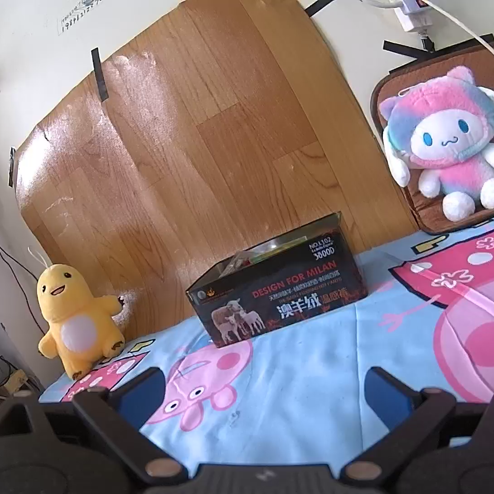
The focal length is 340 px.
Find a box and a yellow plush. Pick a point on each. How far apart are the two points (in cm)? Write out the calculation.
Box: at (300, 275), depth ≈ 35.9 cm
Yellow plush: at (84, 334), depth ≈ 57.3 cm
Gap across the image ≈ 38.9 cm
Depth gap = 57.3 - 35.9 = 21.4 cm
Distance = √(gap across the image² + depth gap²) = √(38.9² + 21.4²) = 44.4 cm
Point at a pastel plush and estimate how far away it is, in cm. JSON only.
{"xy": [442, 128], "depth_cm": 34.7}
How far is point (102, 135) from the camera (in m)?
0.559
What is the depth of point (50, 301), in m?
0.533
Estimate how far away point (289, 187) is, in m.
0.551
